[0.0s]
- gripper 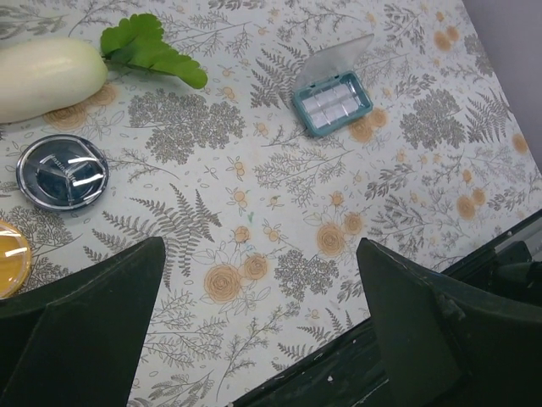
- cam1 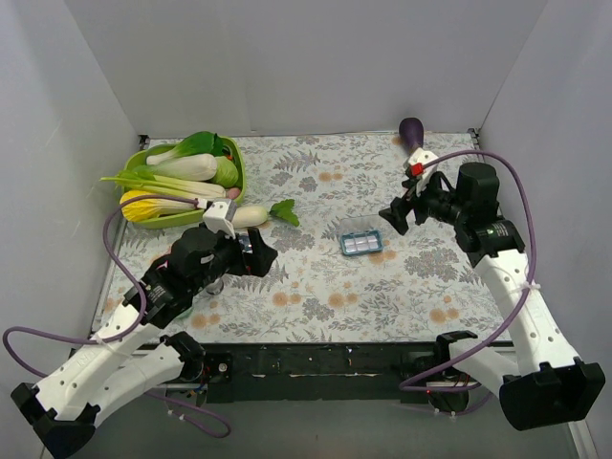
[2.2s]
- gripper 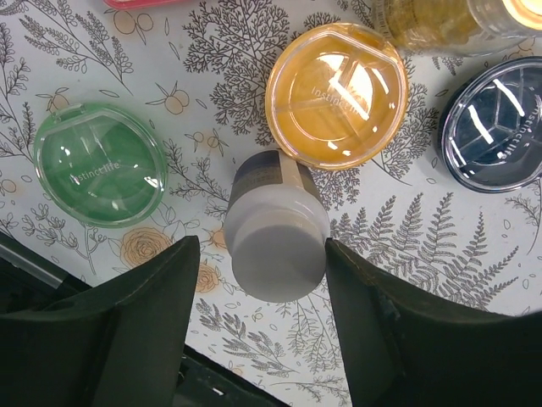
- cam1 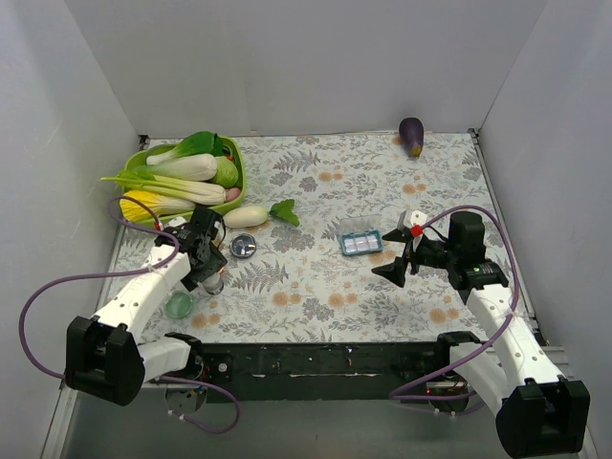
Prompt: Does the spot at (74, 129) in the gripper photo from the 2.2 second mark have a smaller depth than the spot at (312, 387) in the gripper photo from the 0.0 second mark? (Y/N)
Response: Y

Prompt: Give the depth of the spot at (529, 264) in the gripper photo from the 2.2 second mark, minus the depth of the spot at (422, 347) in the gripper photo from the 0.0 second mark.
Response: 0.149 meters

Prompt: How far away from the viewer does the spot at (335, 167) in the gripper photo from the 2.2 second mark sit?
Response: 0.190 meters

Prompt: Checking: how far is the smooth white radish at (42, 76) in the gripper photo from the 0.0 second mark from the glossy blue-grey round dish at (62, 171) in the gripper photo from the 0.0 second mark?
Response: 0.083 meters

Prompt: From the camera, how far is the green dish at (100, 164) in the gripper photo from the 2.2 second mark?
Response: 0.190 meters

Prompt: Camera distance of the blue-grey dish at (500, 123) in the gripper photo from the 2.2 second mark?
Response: 0.183 meters

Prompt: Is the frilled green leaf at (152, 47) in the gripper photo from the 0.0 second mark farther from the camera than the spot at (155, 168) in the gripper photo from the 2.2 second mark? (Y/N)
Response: Y

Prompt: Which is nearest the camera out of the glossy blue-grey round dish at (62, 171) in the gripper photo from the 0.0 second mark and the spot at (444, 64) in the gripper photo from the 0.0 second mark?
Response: The glossy blue-grey round dish at (62, 171) in the gripper photo from the 0.0 second mark

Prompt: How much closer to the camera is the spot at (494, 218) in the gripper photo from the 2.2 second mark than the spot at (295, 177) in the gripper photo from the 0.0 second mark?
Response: 0.192 meters

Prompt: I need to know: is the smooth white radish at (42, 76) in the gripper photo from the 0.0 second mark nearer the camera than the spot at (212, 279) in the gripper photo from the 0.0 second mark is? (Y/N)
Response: Y

